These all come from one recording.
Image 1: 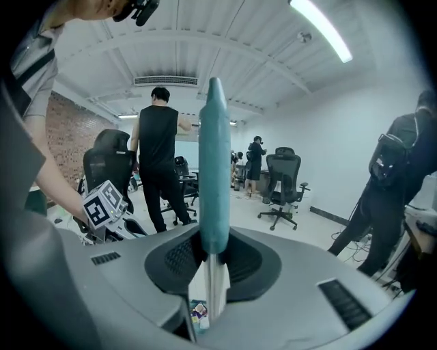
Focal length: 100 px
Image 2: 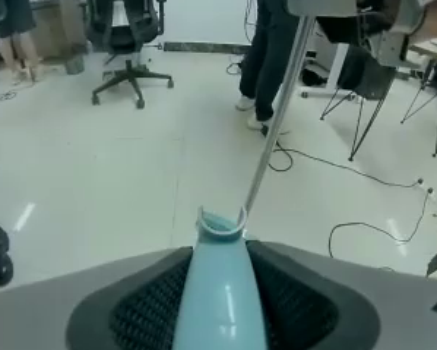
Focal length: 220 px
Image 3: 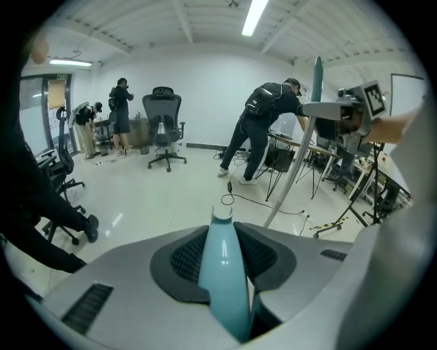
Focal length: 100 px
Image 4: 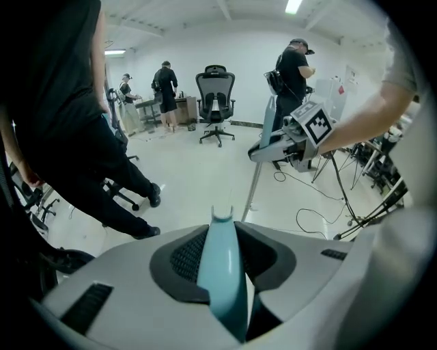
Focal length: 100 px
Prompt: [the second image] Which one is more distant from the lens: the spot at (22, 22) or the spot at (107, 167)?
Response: The spot at (22, 22).

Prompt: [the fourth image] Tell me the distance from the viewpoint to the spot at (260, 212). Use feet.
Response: Roughly 2.7 feet.

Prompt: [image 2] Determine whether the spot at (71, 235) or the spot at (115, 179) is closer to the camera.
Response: The spot at (71, 235).

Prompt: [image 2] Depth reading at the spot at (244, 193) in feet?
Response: Roughly 3.4 feet.

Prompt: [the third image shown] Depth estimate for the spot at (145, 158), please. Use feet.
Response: Roughly 5.9 feet.

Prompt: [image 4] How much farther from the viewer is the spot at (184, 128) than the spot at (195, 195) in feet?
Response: Roughly 5.0 feet.

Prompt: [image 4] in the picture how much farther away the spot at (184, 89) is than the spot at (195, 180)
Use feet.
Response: Roughly 3.7 feet.

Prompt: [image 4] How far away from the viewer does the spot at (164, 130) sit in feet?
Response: Roughly 7.9 feet.

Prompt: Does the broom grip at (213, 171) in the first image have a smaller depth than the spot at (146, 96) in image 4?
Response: Yes.

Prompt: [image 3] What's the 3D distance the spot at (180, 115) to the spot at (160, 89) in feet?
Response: Roughly 4.3 feet.

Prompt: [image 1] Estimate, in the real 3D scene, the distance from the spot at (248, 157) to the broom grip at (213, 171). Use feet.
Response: Roughly 9.0 feet.

